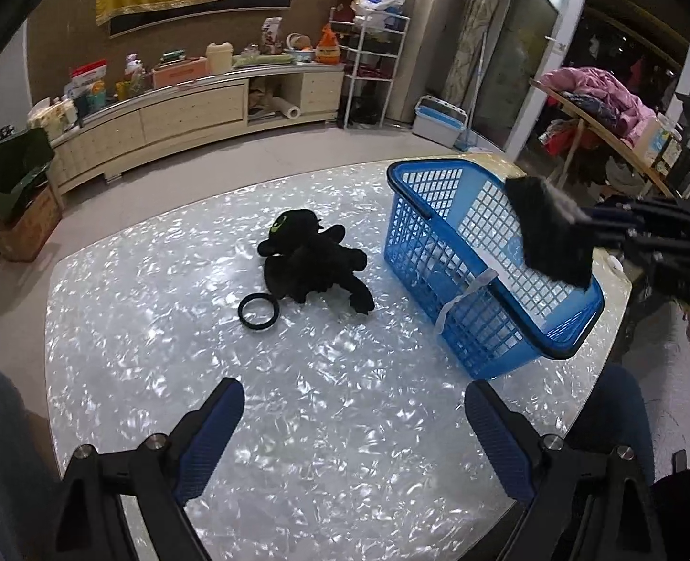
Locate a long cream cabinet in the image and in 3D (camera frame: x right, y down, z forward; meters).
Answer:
(181, 116), at (-0.797, -0.809, 1.101)

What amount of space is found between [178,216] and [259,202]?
0.130m

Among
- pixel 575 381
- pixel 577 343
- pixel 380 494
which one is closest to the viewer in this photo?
pixel 577 343

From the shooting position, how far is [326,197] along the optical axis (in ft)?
1.535

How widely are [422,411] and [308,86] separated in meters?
1.696

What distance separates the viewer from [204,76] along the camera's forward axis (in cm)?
102.3

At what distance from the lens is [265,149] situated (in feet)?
4.522

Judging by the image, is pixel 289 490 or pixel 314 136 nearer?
pixel 289 490

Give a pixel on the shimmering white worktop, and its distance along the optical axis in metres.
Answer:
(205, 341), 0.284 metres

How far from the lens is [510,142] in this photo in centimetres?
171.8

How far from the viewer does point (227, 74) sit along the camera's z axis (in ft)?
3.522

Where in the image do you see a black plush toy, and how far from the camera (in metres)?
(310, 260), 0.326 metres

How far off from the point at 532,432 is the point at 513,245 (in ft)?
1.152

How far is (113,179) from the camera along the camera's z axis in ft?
3.538

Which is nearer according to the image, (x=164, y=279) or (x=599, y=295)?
(x=599, y=295)

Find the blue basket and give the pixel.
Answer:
(443, 178)

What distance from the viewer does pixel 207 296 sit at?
31.9 centimetres

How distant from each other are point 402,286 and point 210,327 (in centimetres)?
24.0

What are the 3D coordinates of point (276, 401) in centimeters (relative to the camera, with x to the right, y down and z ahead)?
(-6.6, 11.5, 25.9)

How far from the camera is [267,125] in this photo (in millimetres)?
1451

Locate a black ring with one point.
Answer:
(258, 311)

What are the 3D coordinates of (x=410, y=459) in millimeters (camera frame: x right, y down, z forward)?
(63, 172, 239)
